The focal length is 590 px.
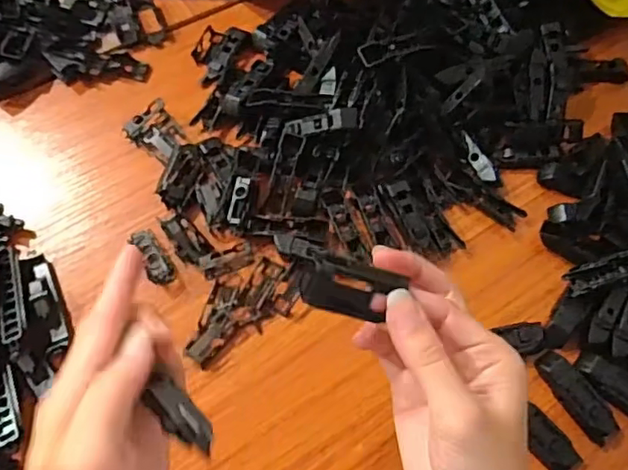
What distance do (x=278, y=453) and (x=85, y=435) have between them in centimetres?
19.8

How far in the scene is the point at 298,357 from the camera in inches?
16.61

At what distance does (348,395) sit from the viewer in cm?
40.6

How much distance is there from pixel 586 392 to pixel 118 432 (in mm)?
307

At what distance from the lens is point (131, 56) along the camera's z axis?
527mm

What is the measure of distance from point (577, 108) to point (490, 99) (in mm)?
95

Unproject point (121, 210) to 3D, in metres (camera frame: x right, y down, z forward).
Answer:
(-0.145, -0.019, 0.470)

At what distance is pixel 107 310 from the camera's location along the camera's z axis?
0.847 ft

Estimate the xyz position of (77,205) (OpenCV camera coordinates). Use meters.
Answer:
(-0.179, -0.023, 0.475)

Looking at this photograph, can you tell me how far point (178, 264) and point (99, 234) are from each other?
0.214ft

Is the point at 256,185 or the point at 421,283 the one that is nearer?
the point at 421,283

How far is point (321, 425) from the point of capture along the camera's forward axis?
0.401 m

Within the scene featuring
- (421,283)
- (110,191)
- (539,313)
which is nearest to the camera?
(421,283)

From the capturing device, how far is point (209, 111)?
0.500 meters

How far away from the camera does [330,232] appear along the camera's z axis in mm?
456

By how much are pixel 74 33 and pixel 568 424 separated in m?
0.509

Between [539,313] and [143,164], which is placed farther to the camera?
[143,164]

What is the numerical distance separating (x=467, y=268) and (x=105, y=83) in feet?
1.122

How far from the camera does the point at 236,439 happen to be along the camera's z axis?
39.8 cm

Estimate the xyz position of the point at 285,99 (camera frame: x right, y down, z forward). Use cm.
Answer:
(-2.1, -10.9, 47.9)

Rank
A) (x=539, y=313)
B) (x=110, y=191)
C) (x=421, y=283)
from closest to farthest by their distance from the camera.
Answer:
(x=421, y=283), (x=539, y=313), (x=110, y=191)

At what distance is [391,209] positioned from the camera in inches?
17.71
